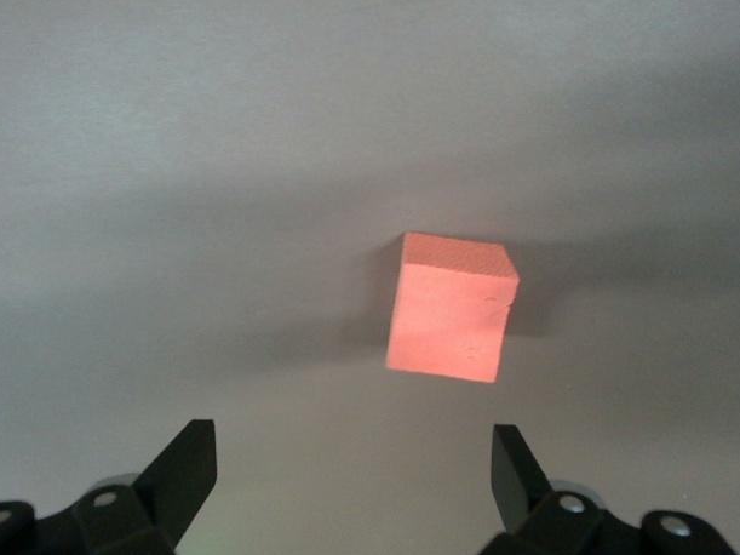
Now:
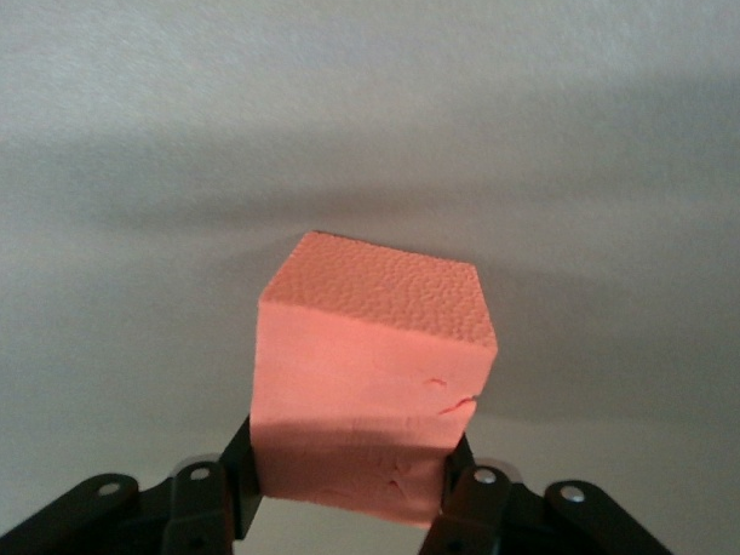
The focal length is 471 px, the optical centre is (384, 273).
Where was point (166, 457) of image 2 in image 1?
[322, 386]
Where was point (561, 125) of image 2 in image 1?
[540, 163]
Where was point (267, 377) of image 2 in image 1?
[407, 306]
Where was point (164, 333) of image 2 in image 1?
[322, 305]
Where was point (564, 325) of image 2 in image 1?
[557, 273]
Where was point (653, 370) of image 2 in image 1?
[613, 294]
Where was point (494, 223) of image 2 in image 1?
[510, 219]
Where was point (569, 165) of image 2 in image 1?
[548, 183]
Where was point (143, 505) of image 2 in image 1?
on the gripper
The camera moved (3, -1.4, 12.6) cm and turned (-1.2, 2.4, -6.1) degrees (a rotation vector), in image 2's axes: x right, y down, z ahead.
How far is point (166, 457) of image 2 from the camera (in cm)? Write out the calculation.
Same point in image 1: (322, 386)
Lens distortion: small
Corrected for the turn = (322, 386) rotated by (1.2, -2.4, 6.1) degrees = (291, 368)
Parallax in x = 291 - 166 = 125 px
Pixels from centre = 291 - 384 = -93 px
Depth = (focal length * move right - pixels from centre * move ahead) / parallax = (471 * 3 - (-93) * 12.6) / 125 = (1413 - (-1171.8)) / 125 = 2584.8 / 125 = 20.7 cm
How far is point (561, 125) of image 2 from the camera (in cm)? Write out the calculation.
Same point in image 1: (540, 163)
Lens distortion: small
Corrected for the turn = (540, 163) rotated by (1.2, -2.4, 6.1) degrees = (530, 170)
Parallax in y = 170 - 125 = 45 px
Pixels from centre = 170 - 273 = -103 px
Depth = (focal length * move down - pixels from centre * move ahead) / parallax = (471 * (-1.4) - (-103) * 12.6) / 45 = (-659.4 - (-1297.8)) / 45 = 638.4 / 45 = 14.2 cm
